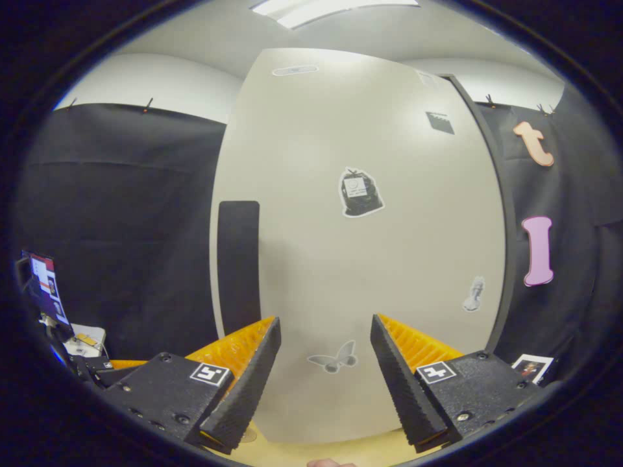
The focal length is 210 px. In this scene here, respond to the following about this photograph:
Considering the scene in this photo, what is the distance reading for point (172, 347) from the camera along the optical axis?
608 millimetres

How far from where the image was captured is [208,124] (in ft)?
2.767

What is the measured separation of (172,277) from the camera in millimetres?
684

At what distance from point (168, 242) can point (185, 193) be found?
0.250 meters

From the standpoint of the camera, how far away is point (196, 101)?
2.545 feet

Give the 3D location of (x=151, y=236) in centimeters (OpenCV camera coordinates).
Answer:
(-70.2, 0.9, 70.8)

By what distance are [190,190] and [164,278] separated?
0.439 metres

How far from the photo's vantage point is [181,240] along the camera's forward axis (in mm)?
723

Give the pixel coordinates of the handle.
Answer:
[239,266]

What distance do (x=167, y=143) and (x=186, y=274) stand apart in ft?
2.261

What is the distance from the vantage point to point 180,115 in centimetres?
73.1

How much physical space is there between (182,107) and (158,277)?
95.7 centimetres

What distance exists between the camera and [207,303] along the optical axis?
69.5 centimetres

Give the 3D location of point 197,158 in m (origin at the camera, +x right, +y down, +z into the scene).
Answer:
(-0.536, -0.399, 0.806)

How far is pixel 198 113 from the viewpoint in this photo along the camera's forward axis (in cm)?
80.7
